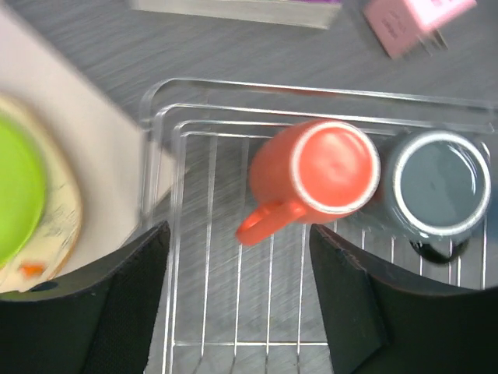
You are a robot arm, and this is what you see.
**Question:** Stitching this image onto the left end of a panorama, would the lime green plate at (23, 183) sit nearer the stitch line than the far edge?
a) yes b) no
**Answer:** b

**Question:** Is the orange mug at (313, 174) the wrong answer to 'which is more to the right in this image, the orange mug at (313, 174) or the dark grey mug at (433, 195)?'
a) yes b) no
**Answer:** a

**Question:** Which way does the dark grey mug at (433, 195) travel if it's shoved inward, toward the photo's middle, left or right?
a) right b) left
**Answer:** b

